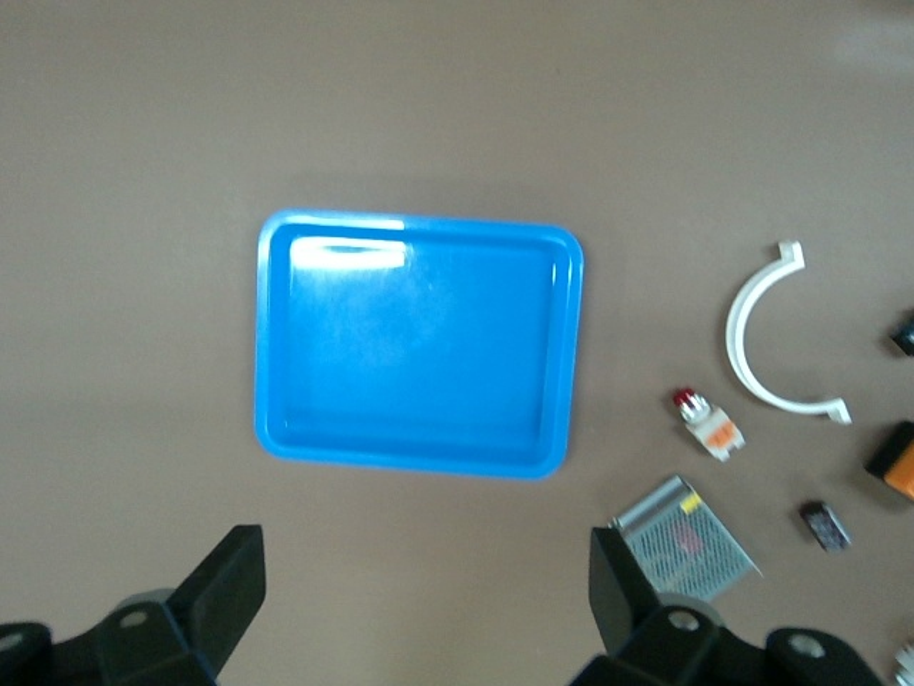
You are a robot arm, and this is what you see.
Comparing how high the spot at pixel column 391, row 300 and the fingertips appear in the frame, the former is higher.
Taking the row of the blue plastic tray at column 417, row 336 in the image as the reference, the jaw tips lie below it.
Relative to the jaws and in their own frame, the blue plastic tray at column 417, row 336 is 3.8 centimetres to the left, 3.7 centimetres up and 44.4 centimetres forward.
